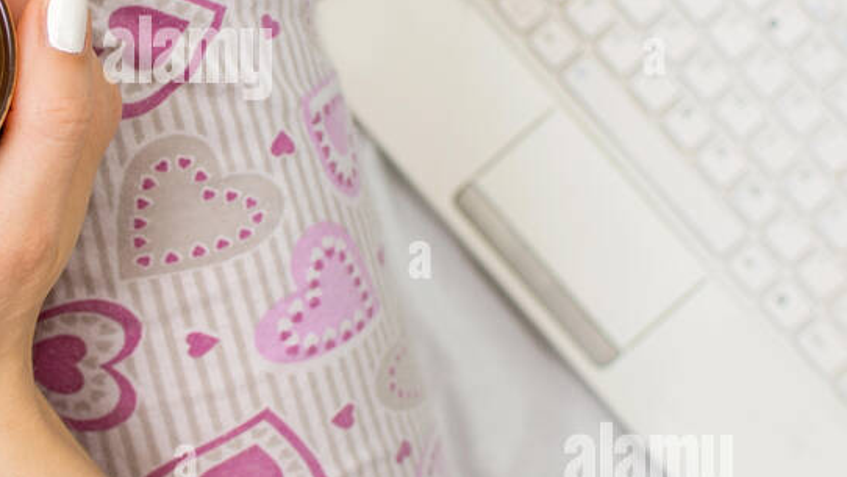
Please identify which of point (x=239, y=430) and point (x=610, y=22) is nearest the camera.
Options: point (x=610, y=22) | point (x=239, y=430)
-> point (x=239, y=430)
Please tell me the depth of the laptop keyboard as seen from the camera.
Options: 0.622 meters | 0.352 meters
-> 0.622 meters
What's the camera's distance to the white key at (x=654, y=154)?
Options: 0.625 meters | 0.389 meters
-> 0.625 meters
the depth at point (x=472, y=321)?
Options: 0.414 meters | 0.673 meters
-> 0.673 meters
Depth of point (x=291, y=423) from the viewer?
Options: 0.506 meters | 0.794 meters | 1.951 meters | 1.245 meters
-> 0.506 meters
